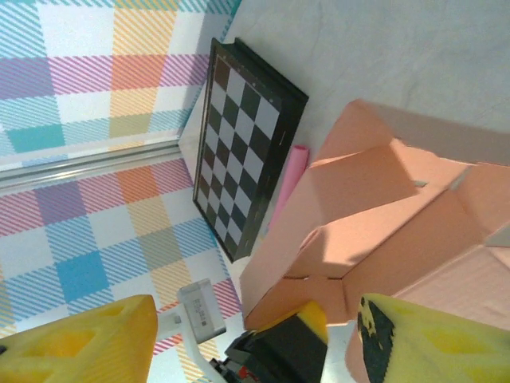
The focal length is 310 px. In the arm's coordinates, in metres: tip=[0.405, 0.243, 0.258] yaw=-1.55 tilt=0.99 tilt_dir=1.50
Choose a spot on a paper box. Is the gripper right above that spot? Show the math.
Paper box: pixel (402, 189)
Going straight down, the gripper lands at: (492, 195)
Error right in the picture ≈ -0.017 m
Error up in the picture ≈ 0.012 m
Picture right, in the arm's axes = (cos(yaw), sin(yaw)) = (cos(-1.55), sin(-1.55)) = (0.021, -1.000)
Picture up, in the arm's axes = (-sin(yaw), cos(yaw)) = (1.000, 0.021)
Move = error right × picture right + error up × picture up = -0.017 × (0.021, -1.000) + 0.012 × (1.000, 0.021) = (0.012, 0.017) m
Target = tip + move = (0.405, 0.243) + (0.012, 0.017) = (0.417, 0.260) m
Distance to move = √(0.012² + 0.017²) = 0.021 m
Lined up (within 0.02 m)? 0.021 ≥ 0.02, so no
